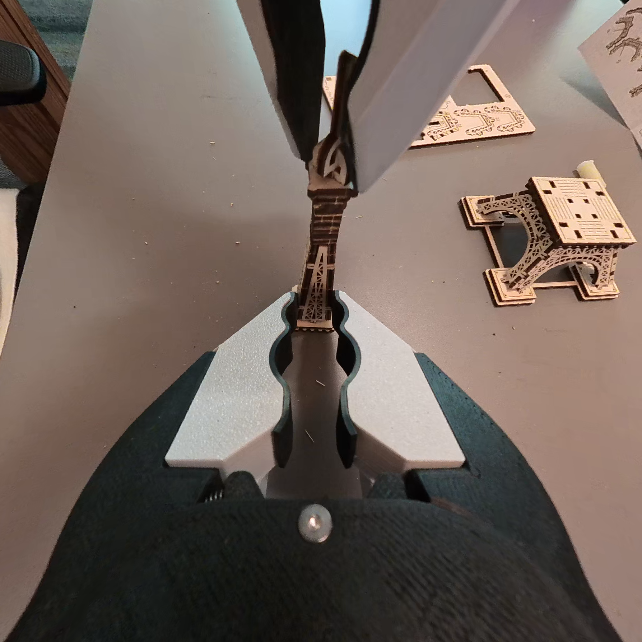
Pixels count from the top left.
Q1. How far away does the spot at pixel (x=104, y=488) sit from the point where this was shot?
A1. 57 mm

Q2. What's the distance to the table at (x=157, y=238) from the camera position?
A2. 177 mm

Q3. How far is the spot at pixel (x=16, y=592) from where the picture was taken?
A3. 112 mm

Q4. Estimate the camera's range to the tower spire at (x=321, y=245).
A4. 108 mm

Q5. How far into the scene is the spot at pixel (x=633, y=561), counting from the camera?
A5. 139 mm

